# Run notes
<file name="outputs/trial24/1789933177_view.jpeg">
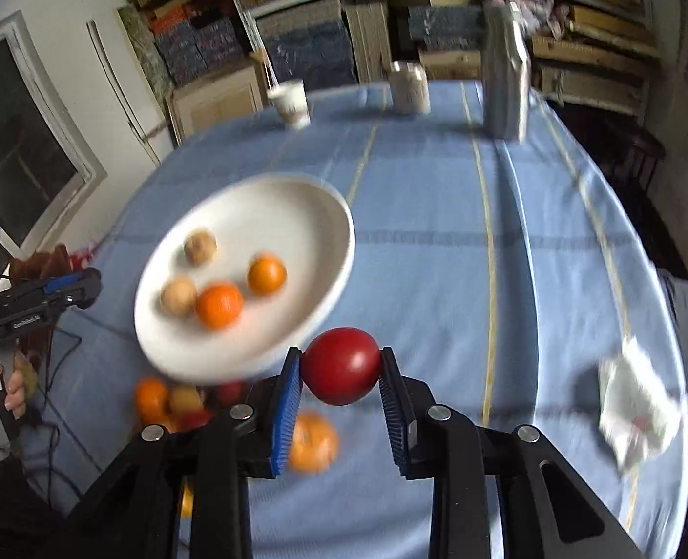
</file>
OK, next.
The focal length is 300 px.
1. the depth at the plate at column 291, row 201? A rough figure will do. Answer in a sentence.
The estimated depth of the plate at column 291, row 201 from the camera is 346 millimetres.
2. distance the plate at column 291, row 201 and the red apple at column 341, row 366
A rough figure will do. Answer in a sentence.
The plate at column 291, row 201 and the red apple at column 341, row 366 are 276 millimetres apart.
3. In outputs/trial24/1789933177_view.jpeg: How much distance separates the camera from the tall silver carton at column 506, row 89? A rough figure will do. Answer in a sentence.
The range from the camera to the tall silver carton at column 506, row 89 is 307 millimetres.
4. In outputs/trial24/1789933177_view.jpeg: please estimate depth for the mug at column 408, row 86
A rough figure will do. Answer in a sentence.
In camera coordinates, the mug at column 408, row 86 has a depth of 413 millimetres.
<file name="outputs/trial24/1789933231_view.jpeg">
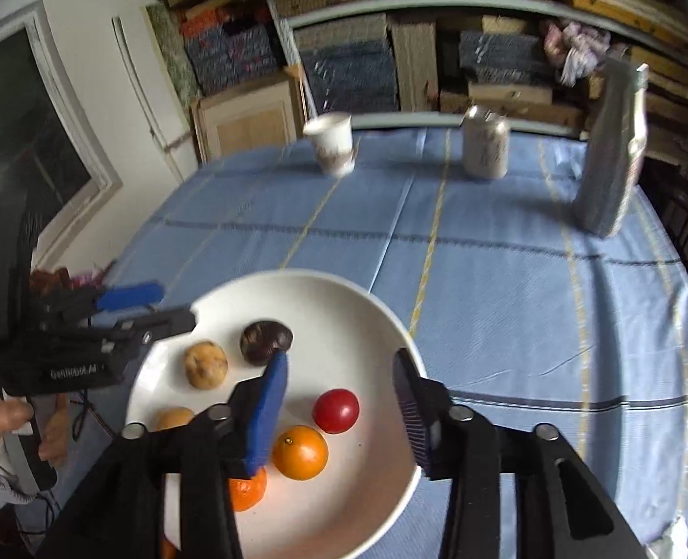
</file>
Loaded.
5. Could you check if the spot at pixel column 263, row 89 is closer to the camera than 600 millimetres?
no
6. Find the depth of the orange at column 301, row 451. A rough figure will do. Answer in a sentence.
In this image, the depth of the orange at column 301, row 451 is roughly 160 millimetres.
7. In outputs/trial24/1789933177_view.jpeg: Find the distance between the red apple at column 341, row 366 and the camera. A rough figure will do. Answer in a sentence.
The distance from the camera to the red apple at column 341, row 366 comes out to 108 millimetres.
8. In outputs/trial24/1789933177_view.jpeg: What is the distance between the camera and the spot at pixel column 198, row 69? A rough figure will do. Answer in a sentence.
The range from the camera to the spot at pixel column 198, row 69 is 1216 millimetres.
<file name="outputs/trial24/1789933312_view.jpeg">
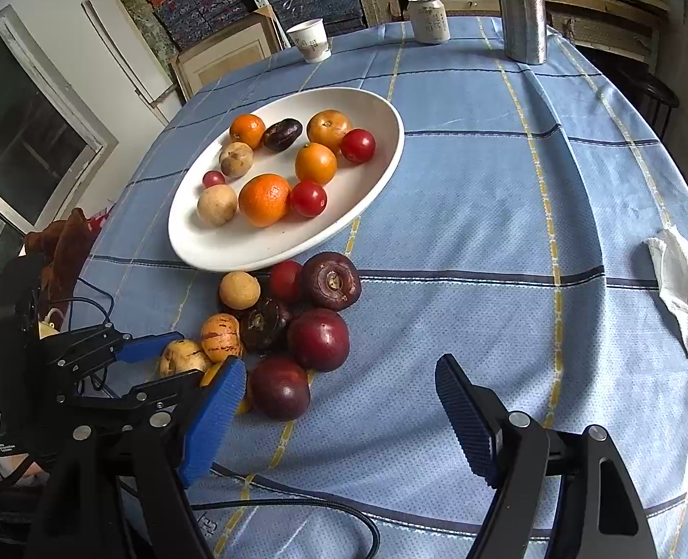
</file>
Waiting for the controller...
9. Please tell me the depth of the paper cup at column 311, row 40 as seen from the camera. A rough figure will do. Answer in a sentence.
The paper cup at column 311, row 40 has a depth from the camera of 435 millimetres.
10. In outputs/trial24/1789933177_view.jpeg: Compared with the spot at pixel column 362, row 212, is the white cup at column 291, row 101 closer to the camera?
no
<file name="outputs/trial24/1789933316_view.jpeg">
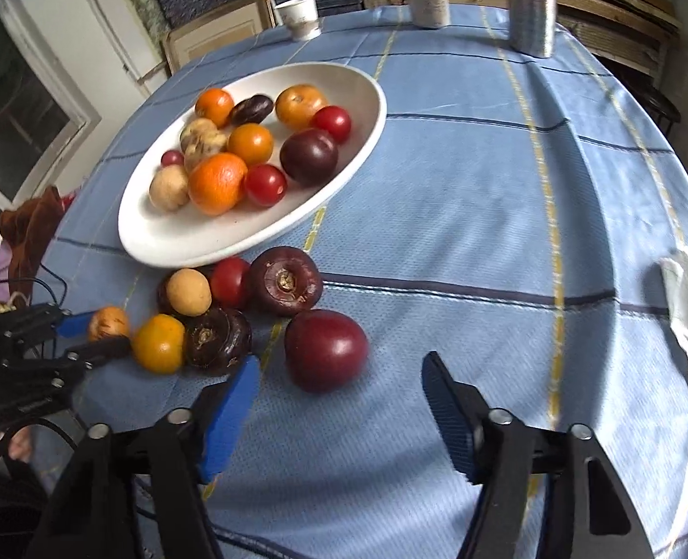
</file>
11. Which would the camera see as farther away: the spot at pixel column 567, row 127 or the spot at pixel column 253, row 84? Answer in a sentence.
Of the spot at pixel column 567, row 127 and the spot at pixel column 253, row 84, the one sitting further away is the spot at pixel column 253, row 84.
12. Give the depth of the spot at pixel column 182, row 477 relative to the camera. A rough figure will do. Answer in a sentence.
The spot at pixel column 182, row 477 appears at a camera distance of 50 millimetres.
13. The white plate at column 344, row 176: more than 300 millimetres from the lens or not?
no
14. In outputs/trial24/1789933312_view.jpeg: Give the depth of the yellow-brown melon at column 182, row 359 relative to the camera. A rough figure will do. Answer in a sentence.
The camera is separated from the yellow-brown melon at column 182, row 359 by 188 millimetres.
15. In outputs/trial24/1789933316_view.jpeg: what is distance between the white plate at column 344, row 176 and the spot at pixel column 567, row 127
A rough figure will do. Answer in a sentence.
As the crow flies, the white plate at column 344, row 176 to the spot at pixel column 567, row 127 is 204 millimetres.
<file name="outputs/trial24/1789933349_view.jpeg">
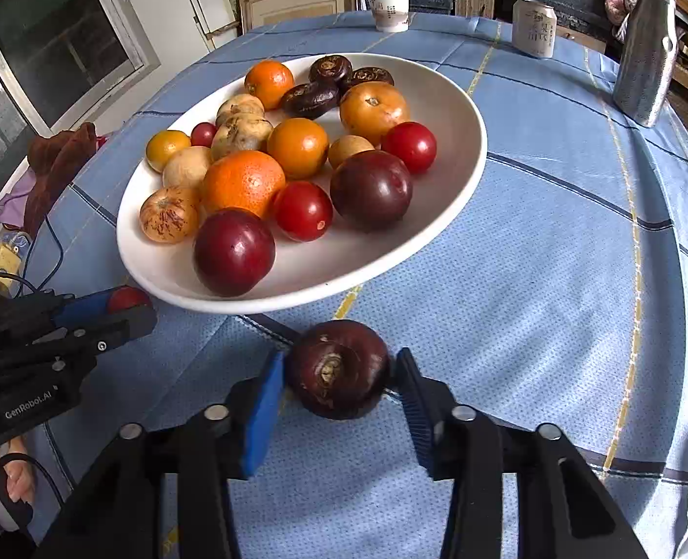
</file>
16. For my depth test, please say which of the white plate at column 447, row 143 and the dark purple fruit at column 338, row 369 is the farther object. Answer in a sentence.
Checking the white plate at column 447, row 143 against the dark purple fruit at column 338, row 369, the farther from the camera turns out to be the white plate.
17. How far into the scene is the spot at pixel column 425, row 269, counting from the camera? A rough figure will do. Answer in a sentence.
Judging by eye, the spot at pixel column 425, row 269 is 149 millimetres from the camera.
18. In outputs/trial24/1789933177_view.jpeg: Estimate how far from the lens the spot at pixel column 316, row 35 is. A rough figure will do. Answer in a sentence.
Looking through the camera, the spot at pixel column 316, row 35 is about 1018 millimetres away.
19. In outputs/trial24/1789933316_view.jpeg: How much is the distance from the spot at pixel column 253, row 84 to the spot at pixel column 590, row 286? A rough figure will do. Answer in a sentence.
The spot at pixel column 253, row 84 and the spot at pixel column 590, row 286 are 369 millimetres apart.
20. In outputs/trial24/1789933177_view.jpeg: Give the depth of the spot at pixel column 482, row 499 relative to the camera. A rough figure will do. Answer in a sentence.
The spot at pixel column 482, row 499 appears at a camera distance of 42 millimetres.
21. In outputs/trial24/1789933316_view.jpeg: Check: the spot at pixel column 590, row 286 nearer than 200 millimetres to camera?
yes
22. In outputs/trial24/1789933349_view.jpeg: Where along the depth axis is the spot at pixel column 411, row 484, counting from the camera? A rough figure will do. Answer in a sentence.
The spot at pixel column 411, row 484 appears at a camera distance of 101 millimetres.
